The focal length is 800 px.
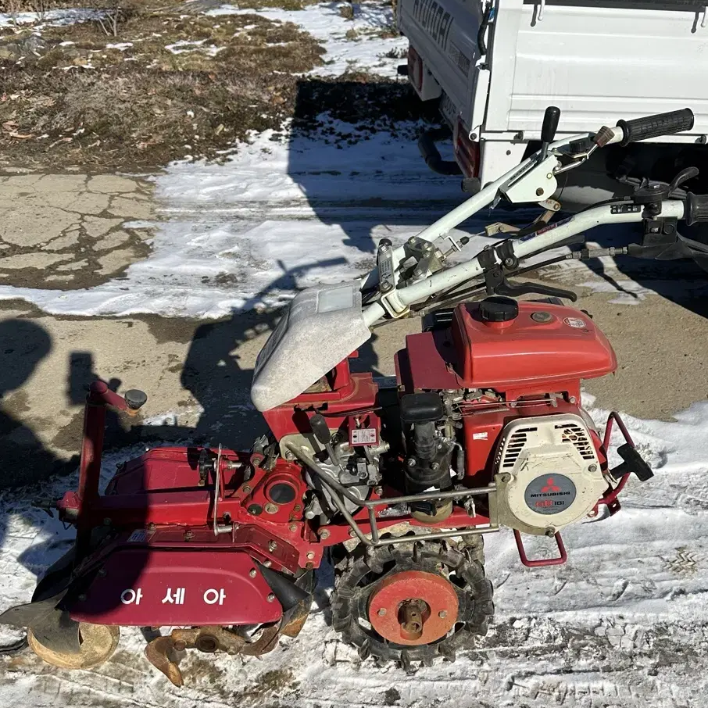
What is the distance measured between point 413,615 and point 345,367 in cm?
96

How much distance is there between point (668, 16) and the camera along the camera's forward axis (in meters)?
3.93

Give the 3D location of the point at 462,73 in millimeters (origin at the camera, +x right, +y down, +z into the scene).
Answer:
(595, -1537, 4392)

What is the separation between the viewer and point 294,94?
924 cm

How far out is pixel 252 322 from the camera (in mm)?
5146

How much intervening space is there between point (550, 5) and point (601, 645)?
9.67ft

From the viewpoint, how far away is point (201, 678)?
298 cm

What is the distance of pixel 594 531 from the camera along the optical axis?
351 cm

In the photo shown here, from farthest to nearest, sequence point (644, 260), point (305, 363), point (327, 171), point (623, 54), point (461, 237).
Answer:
point (327, 171) → point (644, 260) → point (623, 54) → point (461, 237) → point (305, 363)

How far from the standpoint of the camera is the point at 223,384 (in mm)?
4537

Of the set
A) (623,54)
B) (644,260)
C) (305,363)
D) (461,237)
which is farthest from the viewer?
(644,260)

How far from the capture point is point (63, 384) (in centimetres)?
459

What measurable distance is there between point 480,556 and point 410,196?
4457 millimetres

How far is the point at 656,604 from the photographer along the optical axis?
315 cm

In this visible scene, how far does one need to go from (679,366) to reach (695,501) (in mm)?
1168

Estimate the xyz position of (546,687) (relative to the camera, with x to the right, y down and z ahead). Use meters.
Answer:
(0.70, 1.21, 2.86)

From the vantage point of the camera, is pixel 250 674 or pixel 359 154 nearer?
pixel 250 674

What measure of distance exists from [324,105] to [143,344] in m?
4.93

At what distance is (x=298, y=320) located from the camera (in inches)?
110

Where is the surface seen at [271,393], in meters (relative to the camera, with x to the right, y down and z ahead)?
(-0.28, 0.13, 2.76)

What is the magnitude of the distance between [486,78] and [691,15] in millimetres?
1060

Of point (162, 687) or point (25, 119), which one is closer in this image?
point (162, 687)

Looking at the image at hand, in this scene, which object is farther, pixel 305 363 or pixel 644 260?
pixel 644 260
